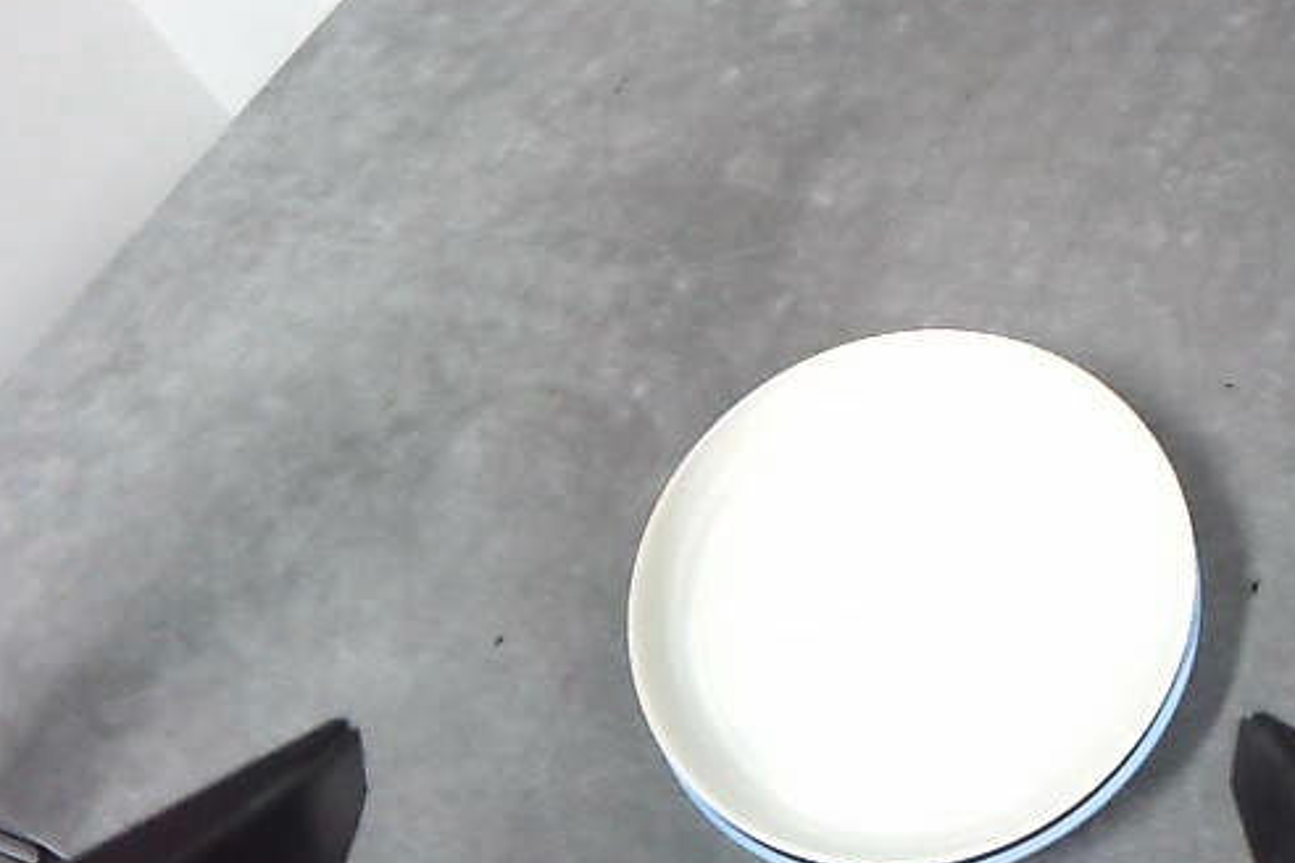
Operator: Determine whether the white plate at (912, 590) is wider than 16 inches.
Robot: No.
Operator: If I'm looking through this camera, how far away is the white plate at (912, 590), in inches?
Robot: 17.3 inches.
Operator: How far are the blue plate crescent at (1148, 743) and the white plate at (912, 590) from each other, in inches?
Robot: 4.2 inches.
